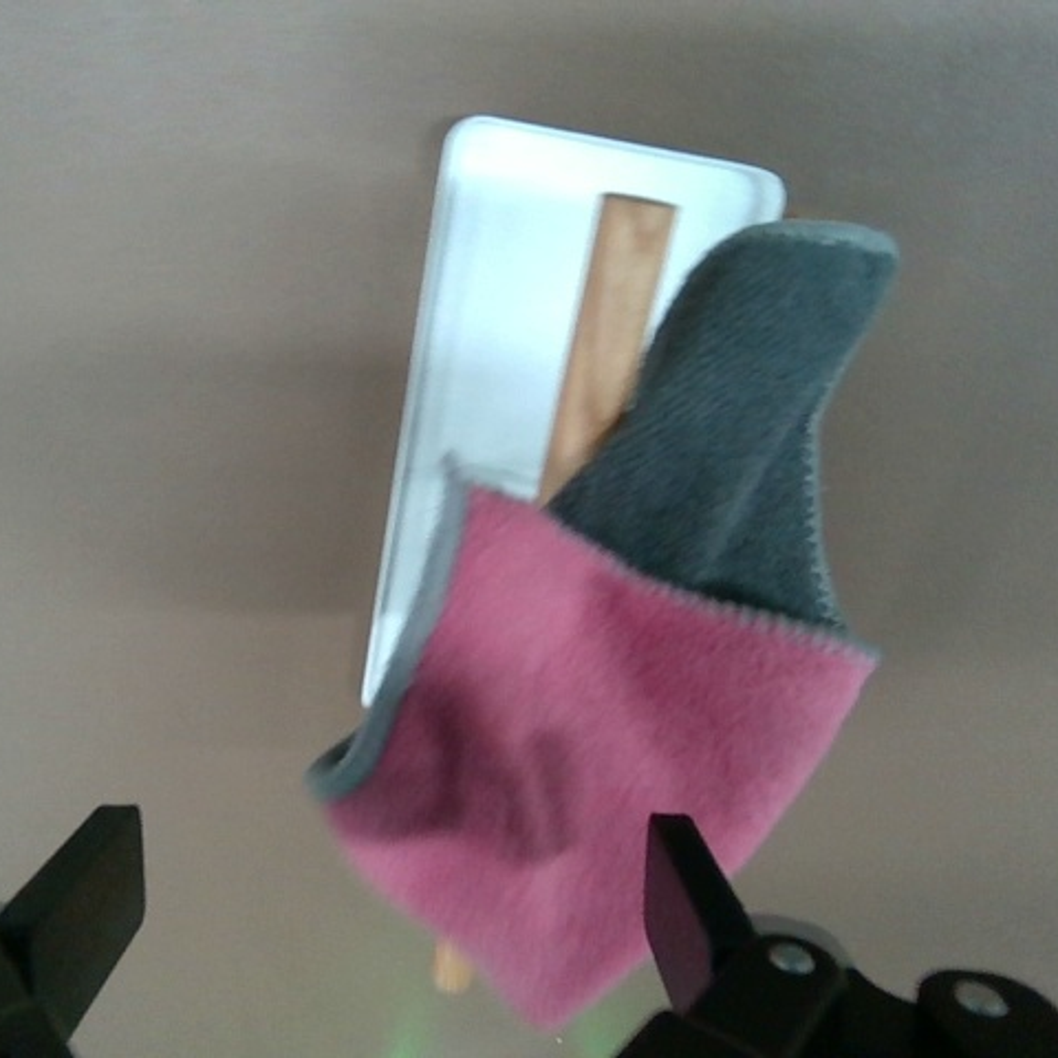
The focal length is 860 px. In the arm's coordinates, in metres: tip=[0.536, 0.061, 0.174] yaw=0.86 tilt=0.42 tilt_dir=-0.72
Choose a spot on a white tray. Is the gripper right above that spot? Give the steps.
White tray: at (519, 186)
Spot straight below the gripper: (396, 861)
Offset right in the image ~ 0.034 m
Offset up in the image ~ 0.102 m
Image right, in the arm's axes = (cos(yaw), sin(yaw)) = (cos(0.86), sin(0.86)) = (0.652, 0.758)
Image up, in the arm's axes = (-sin(yaw), cos(yaw)) = (-0.758, 0.652)
Move = offset right * image right + offset up * image up = 0.034 * (0.652, 0.758) + 0.102 * (-0.758, 0.652) = (-0.055, 0.092) m
Goal = tip + move = (0.536, 0.061) + (-0.055, 0.092) = (0.481, 0.153) m
Distance to move = sqrt((-0.055)**2 + 0.092**2) = 0.107 m
Lined up (within 0.02 m)? 0.107 >= 0.02, so no
